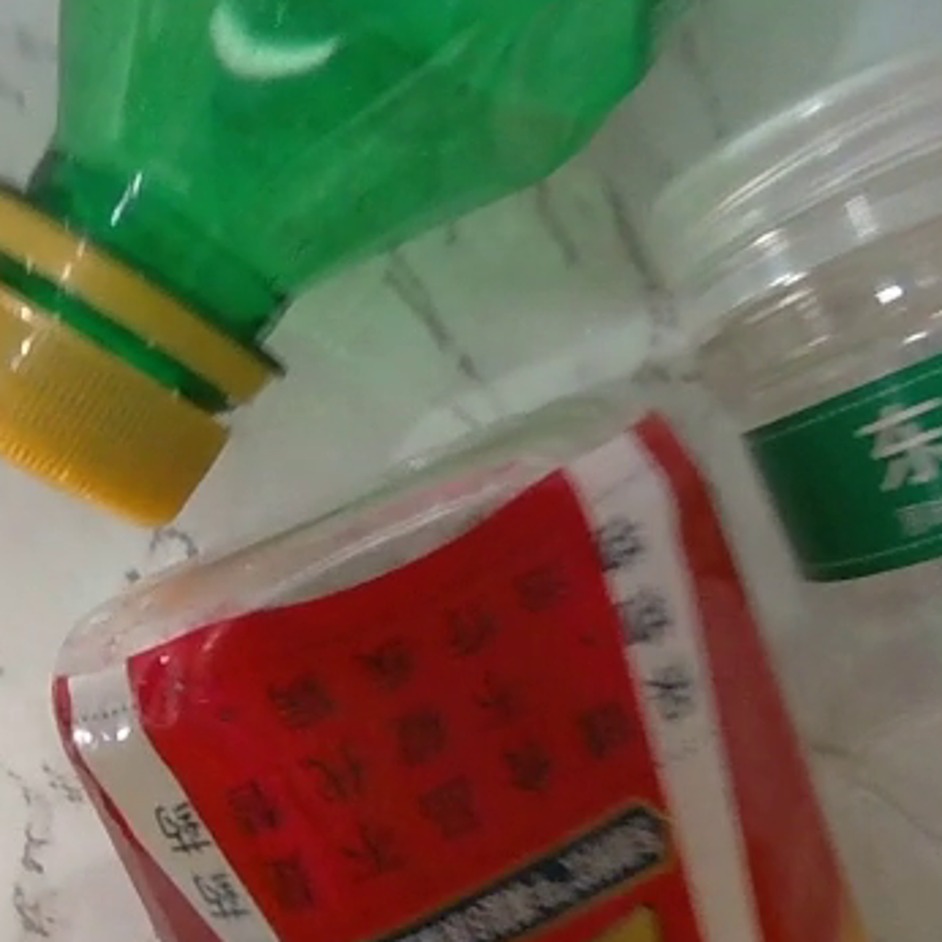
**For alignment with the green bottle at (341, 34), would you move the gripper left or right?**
My answer: left.

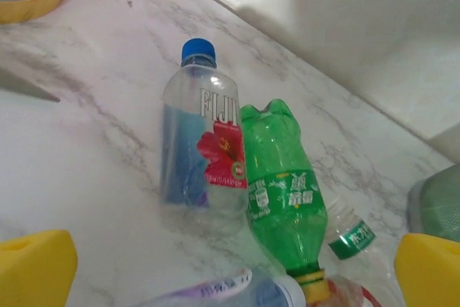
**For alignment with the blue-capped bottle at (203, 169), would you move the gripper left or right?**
My answer: left.

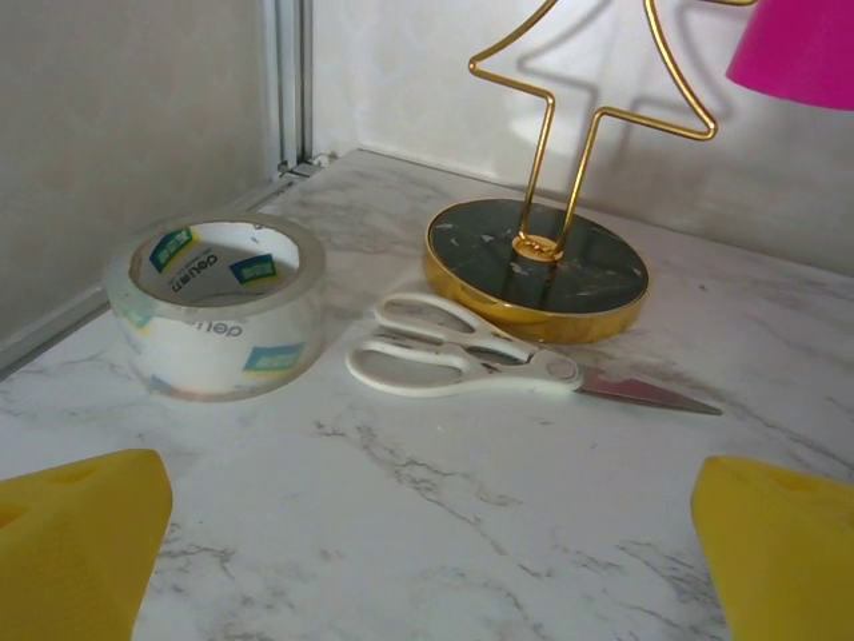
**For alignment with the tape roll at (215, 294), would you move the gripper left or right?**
My answer: left.

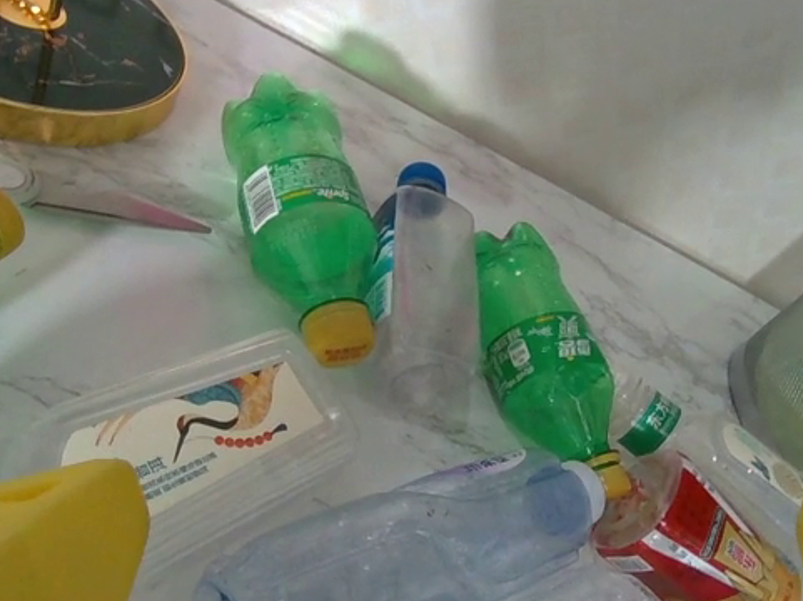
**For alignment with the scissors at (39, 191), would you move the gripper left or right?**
My answer: left.

